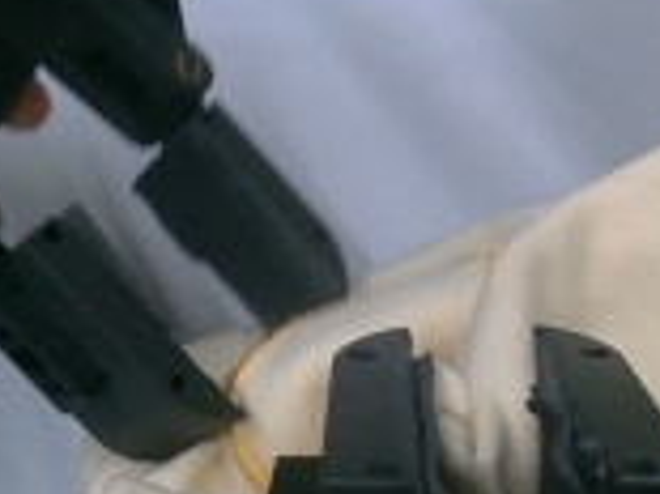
(1) Point (x=466, y=172) is less than 32 cm from camera, true? Write 1 for yes and 0 for no.
Solution: 1
(2) How much distance separates the camera from point (x=249, y=61)? In centimeters, please.
Solution: 24.7
(3) is point (x=172, y=410) more distant from the lens than point (x=347, y=14)
Write 1 for yes and 0 for no.
Solution: 0
(4) Say the depth of point (x=70, y=393). In centimeters, please.
Solution: 14.0
